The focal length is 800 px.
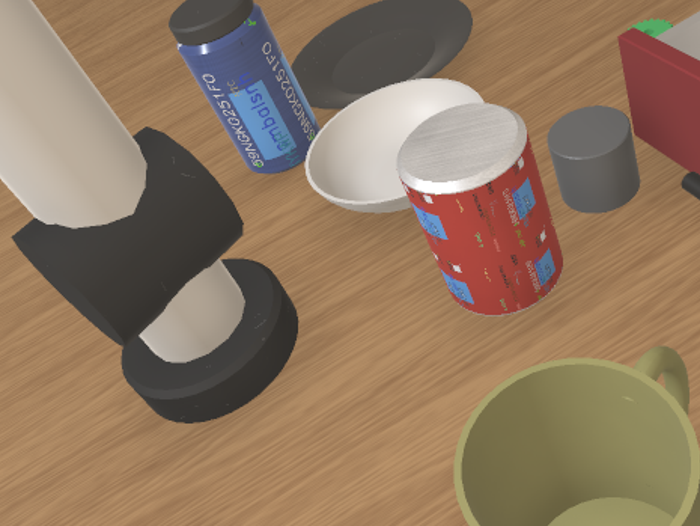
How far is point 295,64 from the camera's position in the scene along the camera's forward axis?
0.761 m

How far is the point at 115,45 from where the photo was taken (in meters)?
1.001

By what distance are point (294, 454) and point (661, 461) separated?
0.217m

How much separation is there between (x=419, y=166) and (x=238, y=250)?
9.16 inches

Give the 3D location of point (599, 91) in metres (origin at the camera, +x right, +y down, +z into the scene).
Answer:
(0.188, -0.129, 0.595)

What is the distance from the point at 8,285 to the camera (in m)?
0.710

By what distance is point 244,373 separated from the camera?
494 mm

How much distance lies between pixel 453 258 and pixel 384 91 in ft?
0.754

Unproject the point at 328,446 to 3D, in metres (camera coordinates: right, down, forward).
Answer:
(-0.012, 0.105, 0.466)

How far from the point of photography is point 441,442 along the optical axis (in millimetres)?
440

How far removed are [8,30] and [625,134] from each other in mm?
343

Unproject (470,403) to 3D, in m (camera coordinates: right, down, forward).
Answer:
(0.067, 0.078, 0.450)

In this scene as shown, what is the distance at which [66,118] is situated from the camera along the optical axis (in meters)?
0.404

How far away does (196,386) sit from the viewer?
0.491 meters

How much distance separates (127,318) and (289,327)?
11.4 cm

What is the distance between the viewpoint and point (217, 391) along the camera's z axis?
493mm

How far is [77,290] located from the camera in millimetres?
423
